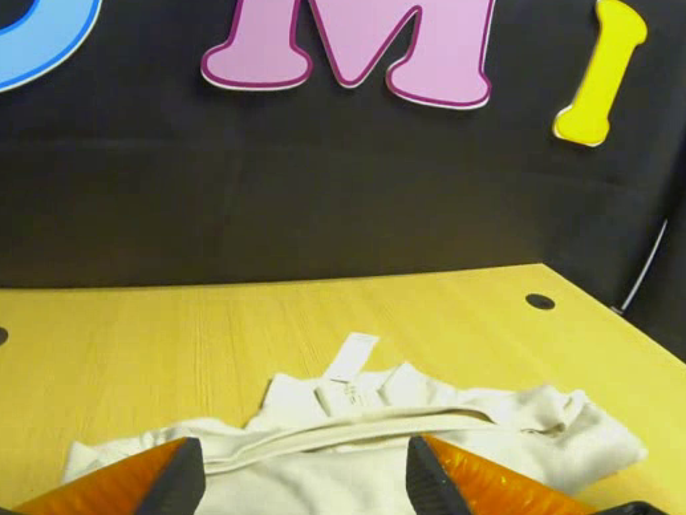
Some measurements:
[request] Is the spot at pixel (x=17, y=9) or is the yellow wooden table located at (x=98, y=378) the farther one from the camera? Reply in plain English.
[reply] The yellow wooden table located at (x=98, y=378) is deeper.
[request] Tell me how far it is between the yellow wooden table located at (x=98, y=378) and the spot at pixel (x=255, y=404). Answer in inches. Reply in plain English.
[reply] 6.9 inches
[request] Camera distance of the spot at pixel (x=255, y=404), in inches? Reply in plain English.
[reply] Close to 15.8 inches.
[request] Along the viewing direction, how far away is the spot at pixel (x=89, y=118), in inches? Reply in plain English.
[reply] Roughly 14.5 inches.
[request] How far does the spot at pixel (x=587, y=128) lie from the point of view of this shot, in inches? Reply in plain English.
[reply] It's 21.3 inches away.
